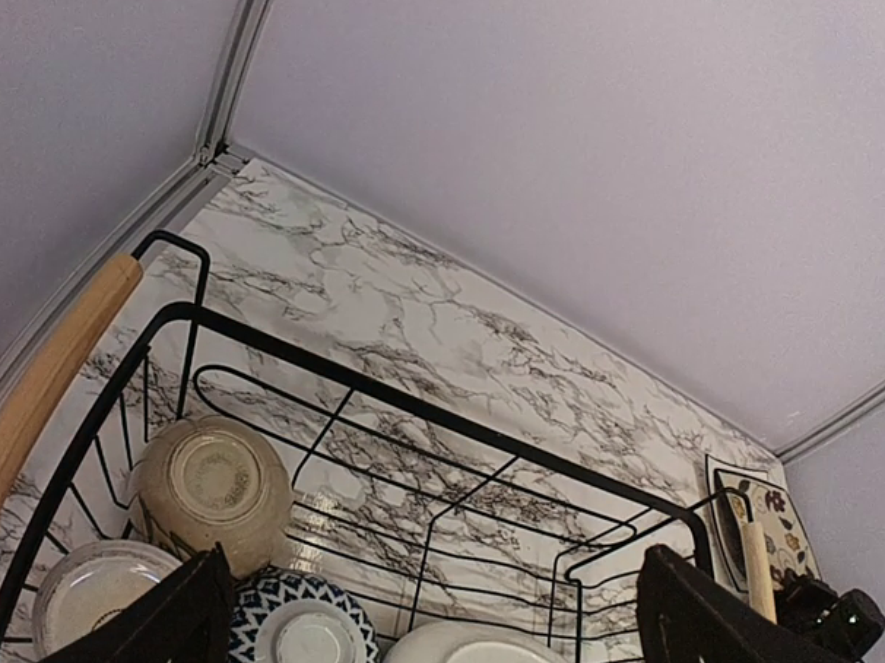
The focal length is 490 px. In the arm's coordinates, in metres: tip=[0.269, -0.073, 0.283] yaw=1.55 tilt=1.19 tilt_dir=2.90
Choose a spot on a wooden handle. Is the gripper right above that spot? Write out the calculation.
Wooden handle: pixel (751, 532)
Going straight down, the gripper lands at: (256, 630)
Gap right in the picture ~ 0.325 m
Gap up in the picture ~ 0.054 m
Picture right, in the arm's axes = (cos(yaw), sin(yaw)) = (cos(1.55), sin(1.55)) = (0.021, 1.000)
Picture up, in the arm's axes = (-sin(yaw), cos(yaw)) = (-1.000, 0.021)
Move = gap right * picture right + gap up * picture up = 0.325 * (0.021, 1.000) + 0.054 * (-1.000, 0.021) = (-0.047, 0.326) m
Goal = tip + move = (0.269, -0.073) + (-0.047, 0.326) = (0.222, 0.253) m
Distance to move = sqrt((-0.047)**2 + 0.326**2) = 0.329 m
Lined up (within 0.02 m)? 0.329 >= 0.02, so no
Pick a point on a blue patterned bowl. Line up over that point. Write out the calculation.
Blue patterned bowl: pixel (294, 619)
Going straight down, the gripper lands at: (256, 630)
Gap right in the picture ~ 0.019 m
Gap up in the picture ~ 0.009 m
Picture right, in the arm's axes = (cos(yaw), sin(yaw)) = (cos(1.55), sin(1.55)) = (0.021, 1.000)
Picture up, in the arm's axes = (-sin(yaw), cos(yaw)) = (-1.000, 0.021)
Move = gap right * picture right + gap up * picture up = 0.019 * (0.021, 1.000) + 0.009 * (-1.000, 0.021) = (-0.009, 0.019) m
Goal = tip + move = (0.269, -0.073) + (-0.009, 0.019) = (0.260, -0.054) m
Distance to move = sqrt((-0.009)**2 + 0.019**2) = 0.021 m
Lined up already (within 0.02 m)? 0.021 >= 0.02, so no
